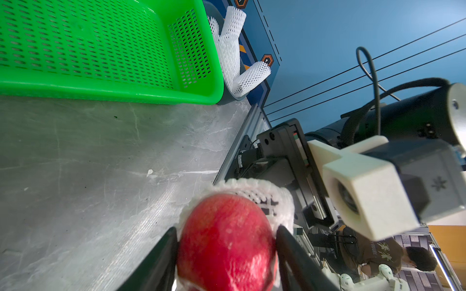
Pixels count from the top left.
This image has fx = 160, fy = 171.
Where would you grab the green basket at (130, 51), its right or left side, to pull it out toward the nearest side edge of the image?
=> left
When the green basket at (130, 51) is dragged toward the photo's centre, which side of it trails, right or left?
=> left
